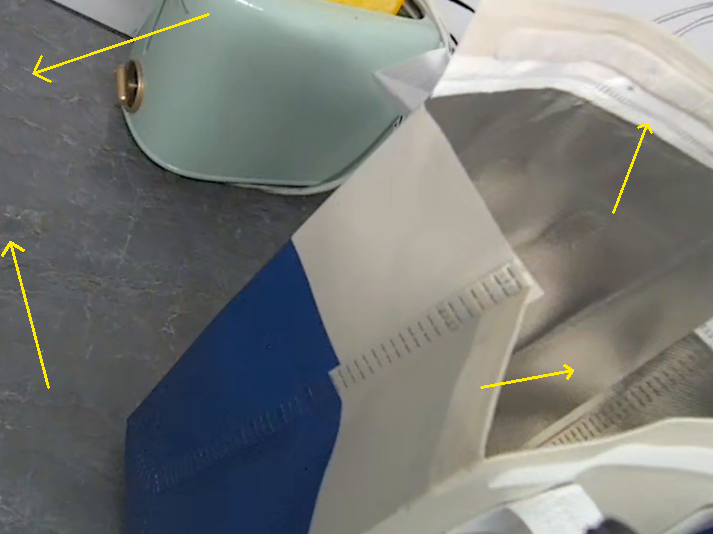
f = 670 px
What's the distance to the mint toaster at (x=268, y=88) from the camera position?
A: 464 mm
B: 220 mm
A
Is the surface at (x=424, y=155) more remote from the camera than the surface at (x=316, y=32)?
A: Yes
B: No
B
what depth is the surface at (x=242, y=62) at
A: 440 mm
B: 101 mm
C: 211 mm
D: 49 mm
A
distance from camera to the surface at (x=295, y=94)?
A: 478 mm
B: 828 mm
A
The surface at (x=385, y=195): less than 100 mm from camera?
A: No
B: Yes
A
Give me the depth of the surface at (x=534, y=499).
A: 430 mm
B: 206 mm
B
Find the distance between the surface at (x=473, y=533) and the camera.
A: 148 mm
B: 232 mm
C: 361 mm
B
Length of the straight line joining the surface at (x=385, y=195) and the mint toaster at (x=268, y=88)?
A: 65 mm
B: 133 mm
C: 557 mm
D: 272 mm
D
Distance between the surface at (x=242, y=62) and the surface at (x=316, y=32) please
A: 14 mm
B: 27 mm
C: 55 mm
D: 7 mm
C
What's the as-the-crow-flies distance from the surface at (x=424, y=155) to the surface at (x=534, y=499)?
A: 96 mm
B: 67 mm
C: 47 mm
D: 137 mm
A
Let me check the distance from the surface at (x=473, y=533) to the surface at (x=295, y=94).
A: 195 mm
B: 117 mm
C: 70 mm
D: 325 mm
D
